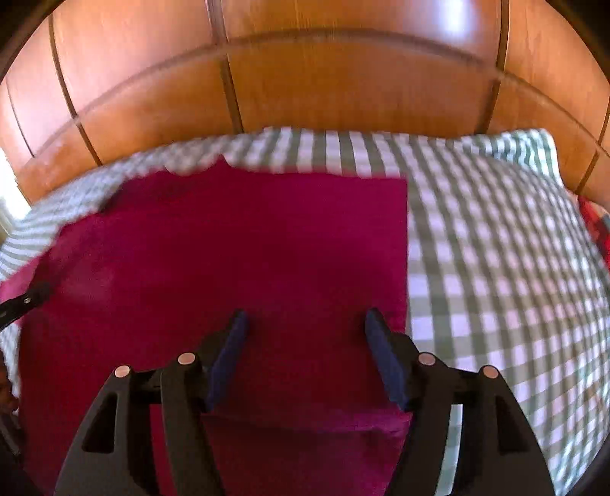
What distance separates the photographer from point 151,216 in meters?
0.17

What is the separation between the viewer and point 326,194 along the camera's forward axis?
0.18 metres

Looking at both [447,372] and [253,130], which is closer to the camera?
[447,372]

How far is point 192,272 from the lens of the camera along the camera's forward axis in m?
0.14

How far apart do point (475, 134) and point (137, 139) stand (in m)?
0.60

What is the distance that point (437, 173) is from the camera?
0.713 feet

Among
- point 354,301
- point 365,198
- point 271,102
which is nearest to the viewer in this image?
point 354,301

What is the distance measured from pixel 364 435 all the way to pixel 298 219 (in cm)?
14.1

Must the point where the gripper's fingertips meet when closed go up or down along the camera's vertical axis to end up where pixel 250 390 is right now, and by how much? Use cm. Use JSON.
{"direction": "down", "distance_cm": 3.1}

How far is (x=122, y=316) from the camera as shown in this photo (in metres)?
0.12

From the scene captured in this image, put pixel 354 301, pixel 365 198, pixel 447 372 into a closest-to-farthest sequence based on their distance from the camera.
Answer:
1. pixel 447 372
2. pixel 354 301
3. pixel 365 198

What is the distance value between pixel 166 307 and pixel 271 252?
0.261 ft

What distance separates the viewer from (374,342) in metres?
0.10

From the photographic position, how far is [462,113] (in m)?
0.25

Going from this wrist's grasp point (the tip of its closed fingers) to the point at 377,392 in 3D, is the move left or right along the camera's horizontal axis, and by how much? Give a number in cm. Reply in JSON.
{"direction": "right", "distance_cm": 3.4}

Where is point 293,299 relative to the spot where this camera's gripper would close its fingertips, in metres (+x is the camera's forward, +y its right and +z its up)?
(0.002, -0.007, 0.010)

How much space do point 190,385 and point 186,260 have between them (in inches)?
4.21

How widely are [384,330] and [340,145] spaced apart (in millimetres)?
221

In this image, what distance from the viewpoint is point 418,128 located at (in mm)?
282

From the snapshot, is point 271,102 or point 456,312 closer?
point 456,312

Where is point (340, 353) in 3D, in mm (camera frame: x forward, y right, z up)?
(110, 19, -51)

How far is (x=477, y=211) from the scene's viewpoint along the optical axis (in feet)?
0.60

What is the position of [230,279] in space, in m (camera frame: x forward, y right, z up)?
(0.141, -0.046, -0.016)

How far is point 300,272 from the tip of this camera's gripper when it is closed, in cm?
2.7

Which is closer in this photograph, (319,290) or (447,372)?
(447,372)

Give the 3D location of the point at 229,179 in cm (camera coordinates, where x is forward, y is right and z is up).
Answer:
(19.7, -6.7, 6.7)

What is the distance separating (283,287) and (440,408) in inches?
4.14
